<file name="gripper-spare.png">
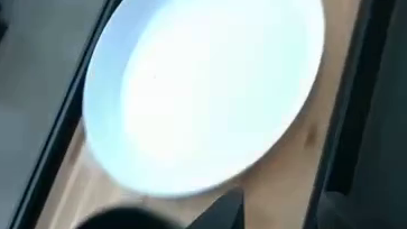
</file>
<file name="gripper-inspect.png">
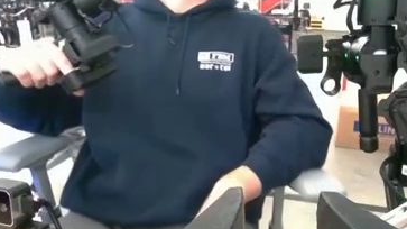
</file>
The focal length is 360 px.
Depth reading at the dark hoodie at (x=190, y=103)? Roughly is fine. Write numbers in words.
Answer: Five hundred seventy-five millimetres.
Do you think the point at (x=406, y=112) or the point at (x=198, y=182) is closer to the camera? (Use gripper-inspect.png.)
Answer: The point at (x=406, y=112).
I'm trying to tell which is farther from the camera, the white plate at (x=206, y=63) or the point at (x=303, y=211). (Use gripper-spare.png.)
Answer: The white plate at (x=206, y=63).
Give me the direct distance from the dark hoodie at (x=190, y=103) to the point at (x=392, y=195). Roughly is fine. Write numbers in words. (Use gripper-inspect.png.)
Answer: Three hundred twenty-seven millimetres.
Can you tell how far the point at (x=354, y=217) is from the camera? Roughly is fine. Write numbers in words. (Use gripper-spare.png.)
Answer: Seventy-nine millimetres.
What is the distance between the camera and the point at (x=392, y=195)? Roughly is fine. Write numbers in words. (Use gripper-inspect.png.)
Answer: Four hundred seventy-three millimetres.
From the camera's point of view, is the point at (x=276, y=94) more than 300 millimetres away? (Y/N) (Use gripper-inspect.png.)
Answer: Y.
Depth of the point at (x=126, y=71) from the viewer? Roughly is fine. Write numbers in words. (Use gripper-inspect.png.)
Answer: Five hundred ninety-five millimetres.
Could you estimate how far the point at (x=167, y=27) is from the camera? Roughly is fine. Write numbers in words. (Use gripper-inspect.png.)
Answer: Five hundred ninety-three millimetres.
